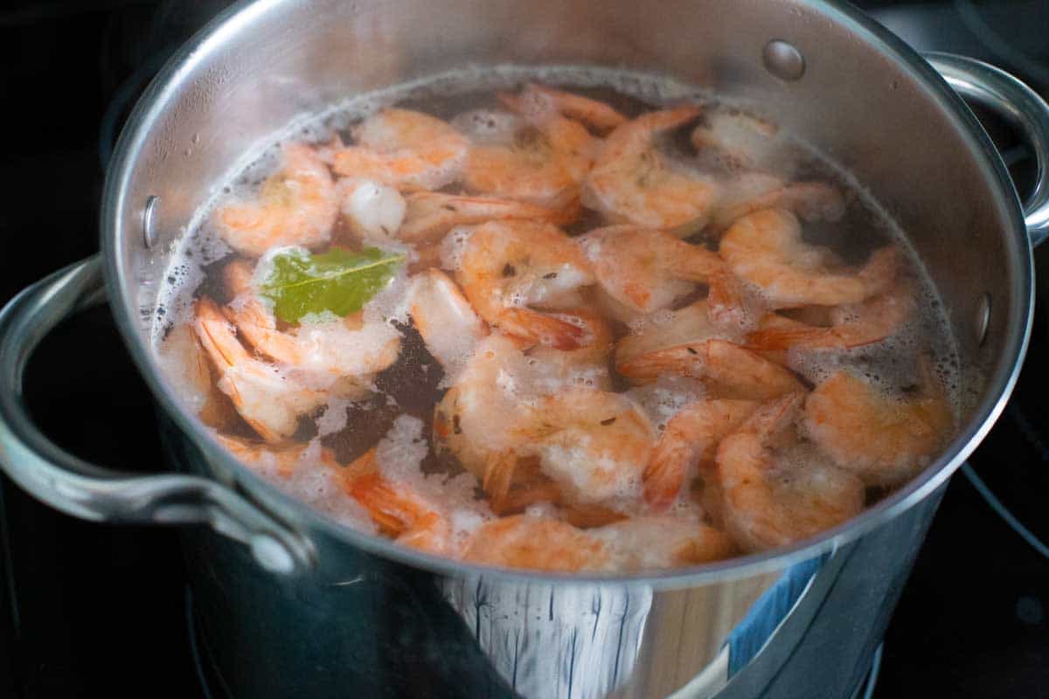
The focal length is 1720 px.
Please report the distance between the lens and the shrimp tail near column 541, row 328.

about 489 mm

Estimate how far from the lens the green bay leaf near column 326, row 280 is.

about 502 mm

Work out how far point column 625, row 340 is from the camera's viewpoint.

about 493 mm

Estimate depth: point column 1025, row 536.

about 528 mm

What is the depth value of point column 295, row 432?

about 467 mm

